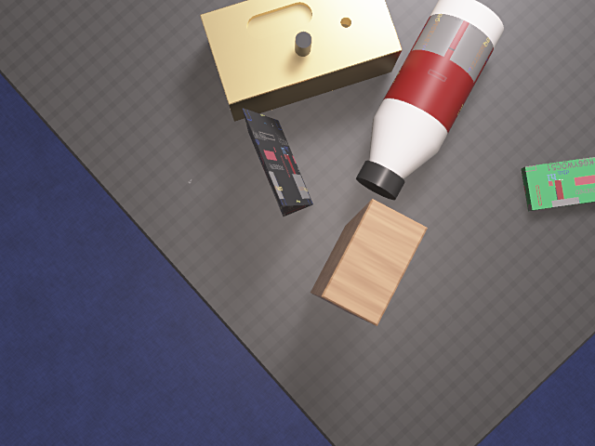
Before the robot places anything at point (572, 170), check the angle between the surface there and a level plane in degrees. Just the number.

0

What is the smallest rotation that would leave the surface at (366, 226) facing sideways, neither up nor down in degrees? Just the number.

89

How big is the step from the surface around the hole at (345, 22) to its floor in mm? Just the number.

13

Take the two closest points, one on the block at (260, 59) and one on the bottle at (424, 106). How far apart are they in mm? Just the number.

5

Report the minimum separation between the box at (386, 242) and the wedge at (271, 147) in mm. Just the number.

26

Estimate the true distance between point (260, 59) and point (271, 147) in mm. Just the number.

57

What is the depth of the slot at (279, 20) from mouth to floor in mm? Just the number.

4

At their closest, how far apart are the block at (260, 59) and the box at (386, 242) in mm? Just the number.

93

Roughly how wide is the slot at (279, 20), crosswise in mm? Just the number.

16

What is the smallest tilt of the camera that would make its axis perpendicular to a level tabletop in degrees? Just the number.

5

